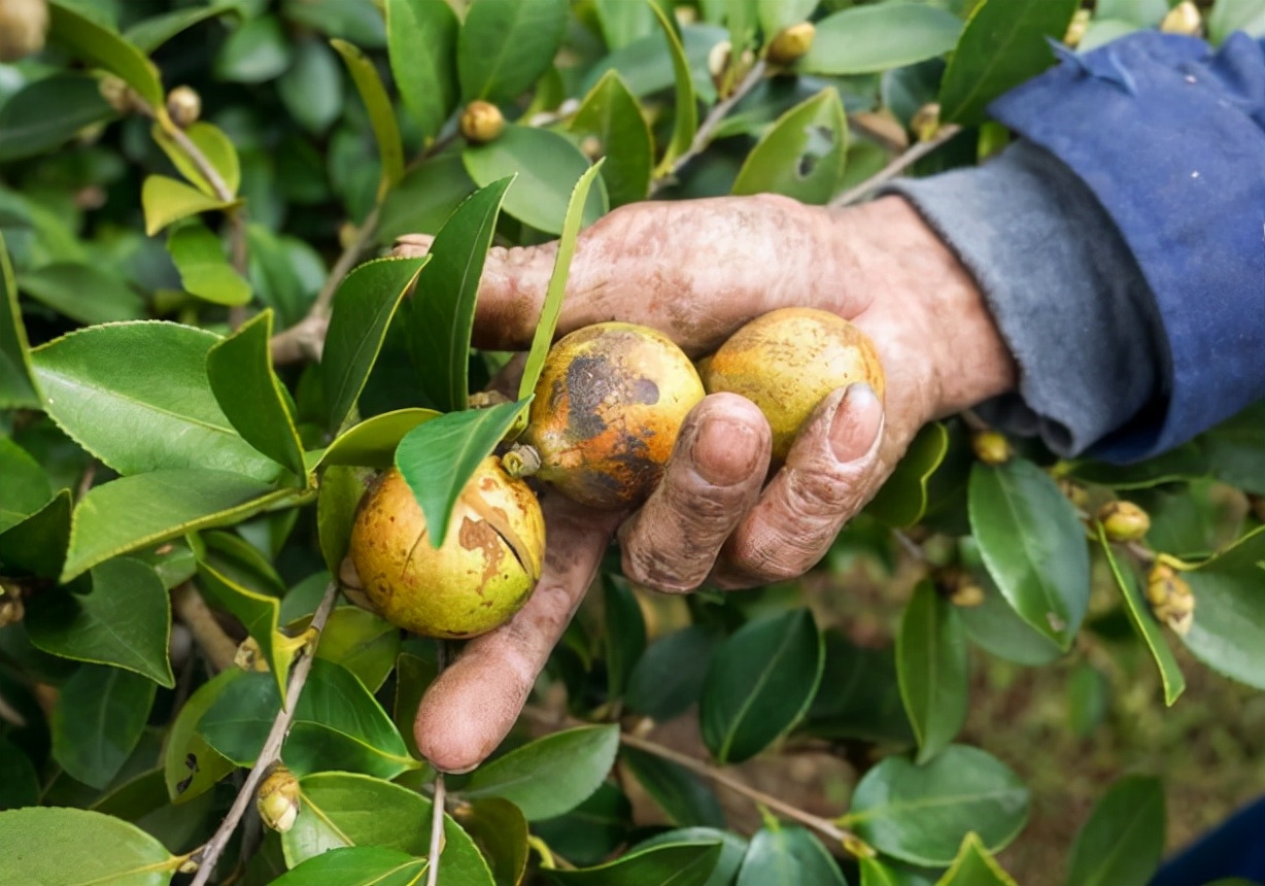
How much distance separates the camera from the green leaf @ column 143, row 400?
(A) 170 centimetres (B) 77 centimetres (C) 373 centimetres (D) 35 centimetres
(D)
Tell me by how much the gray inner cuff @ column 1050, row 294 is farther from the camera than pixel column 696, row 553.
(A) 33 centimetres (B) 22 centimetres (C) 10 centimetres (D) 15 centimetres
(C)
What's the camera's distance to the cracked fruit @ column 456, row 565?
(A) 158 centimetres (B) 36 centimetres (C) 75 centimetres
(B)
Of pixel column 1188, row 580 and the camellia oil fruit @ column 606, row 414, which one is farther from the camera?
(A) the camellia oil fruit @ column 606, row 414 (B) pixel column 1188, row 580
(B)
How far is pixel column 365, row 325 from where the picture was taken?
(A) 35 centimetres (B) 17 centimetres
(A)
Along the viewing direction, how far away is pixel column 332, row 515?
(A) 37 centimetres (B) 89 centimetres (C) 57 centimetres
(A)
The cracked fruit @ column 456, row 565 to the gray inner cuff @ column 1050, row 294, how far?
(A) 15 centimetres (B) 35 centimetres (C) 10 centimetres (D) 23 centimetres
(D)
